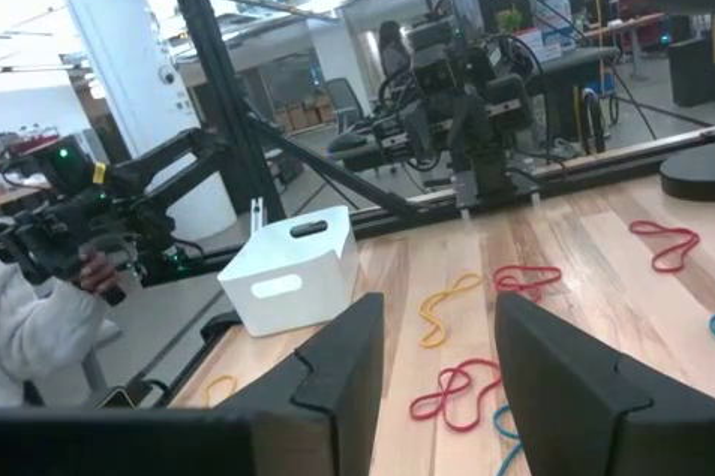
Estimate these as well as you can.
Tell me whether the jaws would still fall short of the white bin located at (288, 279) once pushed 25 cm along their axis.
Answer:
yes
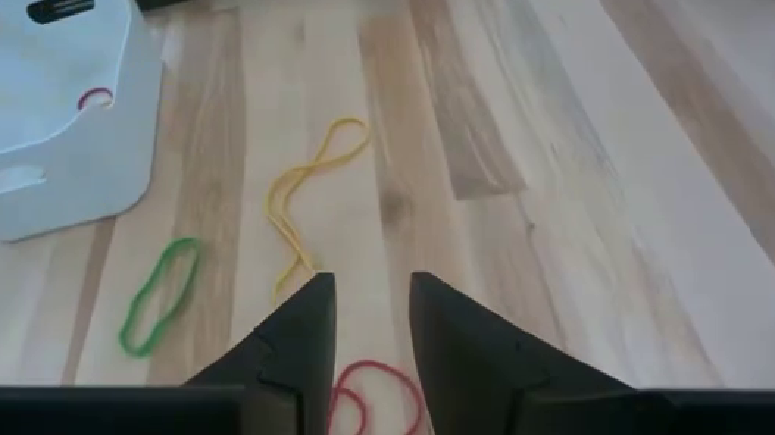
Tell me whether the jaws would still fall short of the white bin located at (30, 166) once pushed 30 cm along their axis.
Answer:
no
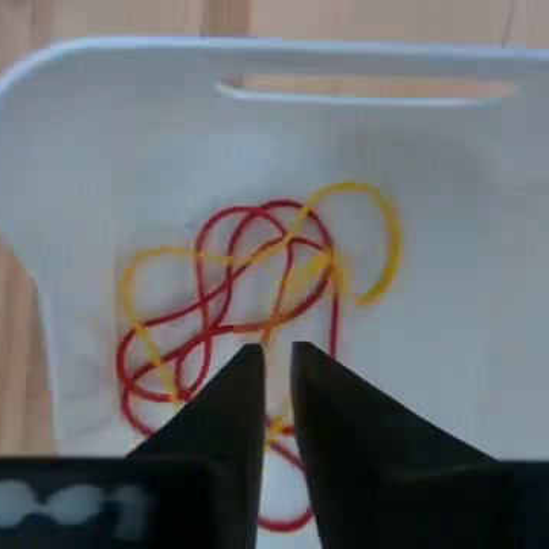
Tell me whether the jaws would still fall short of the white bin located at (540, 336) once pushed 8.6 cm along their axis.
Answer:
no
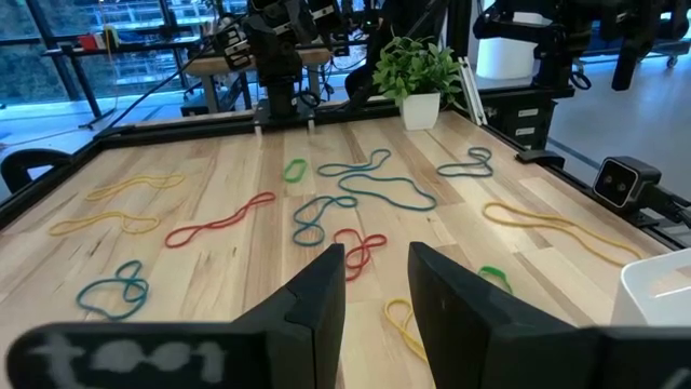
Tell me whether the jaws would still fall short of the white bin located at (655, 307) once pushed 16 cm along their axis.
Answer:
no
